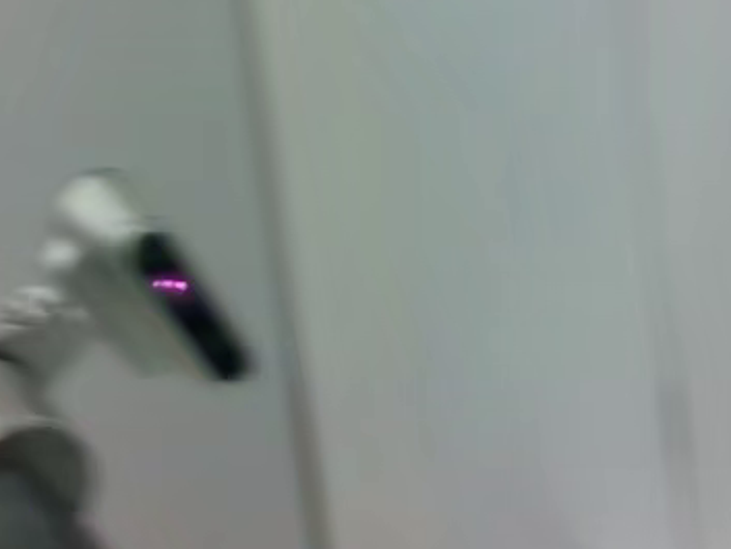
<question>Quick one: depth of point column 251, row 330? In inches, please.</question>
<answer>Approximately 61.2 in.</answer>
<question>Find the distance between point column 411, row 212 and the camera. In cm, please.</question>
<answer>Approximately 104.9 cm.</answer>
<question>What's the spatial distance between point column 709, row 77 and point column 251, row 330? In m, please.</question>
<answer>Approximately 0.980 m.</answer>
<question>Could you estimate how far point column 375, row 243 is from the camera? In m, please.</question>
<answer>Approximately 1.155 m.</answer>
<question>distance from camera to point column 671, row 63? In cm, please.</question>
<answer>Approximately 67.0 cm.</answer>
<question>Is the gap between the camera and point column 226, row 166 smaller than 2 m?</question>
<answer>Yes.</answer>
